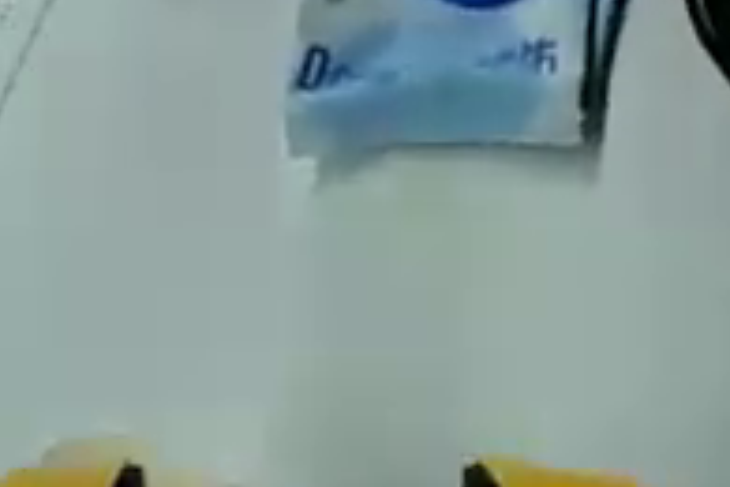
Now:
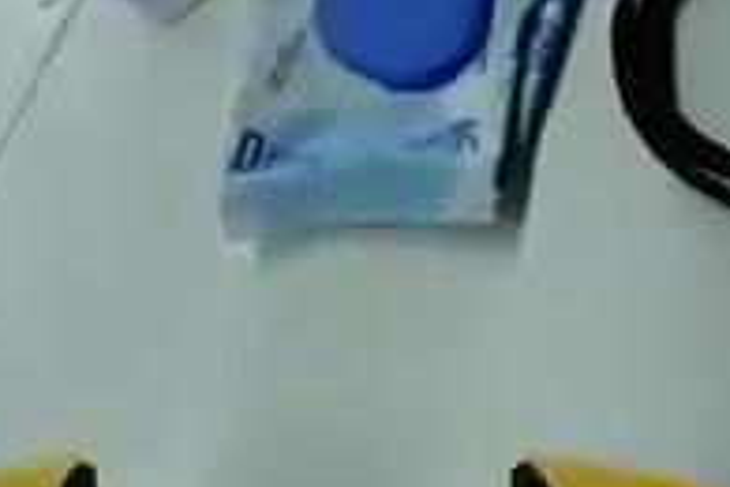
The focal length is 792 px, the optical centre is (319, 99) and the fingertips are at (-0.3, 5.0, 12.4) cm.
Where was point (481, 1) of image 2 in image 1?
out of view
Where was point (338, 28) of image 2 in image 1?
out of view
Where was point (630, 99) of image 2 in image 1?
[704, 24]
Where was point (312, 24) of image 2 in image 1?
out of view
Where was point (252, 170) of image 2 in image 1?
[317, 87]
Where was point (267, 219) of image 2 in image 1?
[336, 137]
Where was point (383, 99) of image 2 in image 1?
[447, 15]
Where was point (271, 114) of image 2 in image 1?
[334, 28]
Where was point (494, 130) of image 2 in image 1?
[574, 50]
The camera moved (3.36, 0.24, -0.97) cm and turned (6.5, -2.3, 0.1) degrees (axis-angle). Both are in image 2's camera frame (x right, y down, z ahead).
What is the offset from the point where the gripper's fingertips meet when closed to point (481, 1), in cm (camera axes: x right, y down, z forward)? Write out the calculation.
Same point in image 1: out of view, so can't triangulate
Depth ~ 29.4 cm
Right of the camera = (x - centre x) * depth / focal length = (481 - 319) * 29.4 / 792 = 6.0 cm
Down from the camera = (y - centre y) * depth / focal length = (1 - 99) * 29.4 / 792 = -3.6 cm
Offset = (right, down, depth) - fingertips = (6.0, -3.6, 29.4) - (-0.3, 5.0, 12.4) = (6.3, -8.6, 17.0) cm
Is that point where the fingertips would close? no
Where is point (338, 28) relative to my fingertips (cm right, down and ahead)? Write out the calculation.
Same point in image 1: out of view, so can't triangulate
Depth ~ 31.6 cm
Right of the camera = (x - centre x) * depth / focal length = (338 - 319) * 31.6 / 792 = 0.8 cm
Down from the camera = (y - centre y) * depth / focal length = (28 - 99) * 31.6 / 792 = -2.8 cm
Offset = (right, down, depth) - fingertips = (0.8, -2.8, 31.6) - (-0.3, 5.0, 12.4) = (1.1, -7.8, 19.2) cm
Is that point where the fingertips would close? no
